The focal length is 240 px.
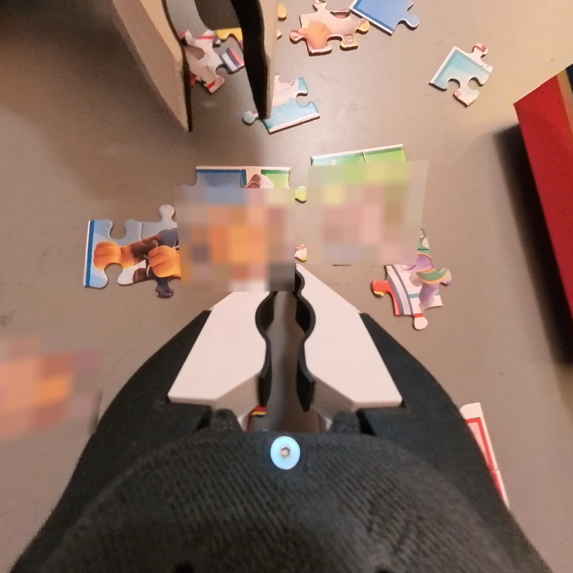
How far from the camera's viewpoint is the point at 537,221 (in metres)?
0.168

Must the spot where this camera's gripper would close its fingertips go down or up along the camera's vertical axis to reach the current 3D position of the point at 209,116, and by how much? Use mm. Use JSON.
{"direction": "up", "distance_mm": 104}

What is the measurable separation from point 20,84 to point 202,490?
26.9 cm

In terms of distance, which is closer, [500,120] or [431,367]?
[431,367]

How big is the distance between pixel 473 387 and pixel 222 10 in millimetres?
260

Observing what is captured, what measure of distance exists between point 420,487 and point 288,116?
0.202 m

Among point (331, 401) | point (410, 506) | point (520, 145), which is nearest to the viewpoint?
point (410, 506)

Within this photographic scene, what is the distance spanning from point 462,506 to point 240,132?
0.202 meters

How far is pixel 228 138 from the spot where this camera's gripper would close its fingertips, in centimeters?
9.7

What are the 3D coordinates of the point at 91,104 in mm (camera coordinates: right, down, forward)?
(-133, -124, 164)

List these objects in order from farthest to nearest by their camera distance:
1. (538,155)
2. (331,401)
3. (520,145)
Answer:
1. (520,145)
2. (538,155)
3. (331,401)

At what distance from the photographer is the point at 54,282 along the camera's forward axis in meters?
0.150

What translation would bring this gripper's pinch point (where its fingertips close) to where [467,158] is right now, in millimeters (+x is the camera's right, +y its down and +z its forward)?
(129, -77, 19)

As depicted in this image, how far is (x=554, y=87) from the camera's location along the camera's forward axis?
14.3 cm

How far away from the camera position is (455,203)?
0.168 m

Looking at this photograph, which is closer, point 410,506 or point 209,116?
point 410,506

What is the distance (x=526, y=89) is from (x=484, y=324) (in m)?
0.180

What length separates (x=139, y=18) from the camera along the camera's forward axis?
0.284 ft

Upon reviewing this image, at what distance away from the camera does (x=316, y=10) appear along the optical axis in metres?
0.181

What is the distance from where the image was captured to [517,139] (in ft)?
0.573

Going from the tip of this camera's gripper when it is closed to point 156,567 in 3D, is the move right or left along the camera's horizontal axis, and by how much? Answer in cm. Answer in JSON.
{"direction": "left", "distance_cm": 2.0}

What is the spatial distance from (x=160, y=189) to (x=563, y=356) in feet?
0.943

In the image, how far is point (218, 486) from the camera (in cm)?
4.5

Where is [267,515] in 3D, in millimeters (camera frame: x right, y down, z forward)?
(-3, 40, 42)

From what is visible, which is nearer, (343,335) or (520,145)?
(343,335)

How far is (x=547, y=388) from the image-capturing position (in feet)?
0.508

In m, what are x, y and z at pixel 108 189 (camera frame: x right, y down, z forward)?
(-0.117, -0.064, 0.159)
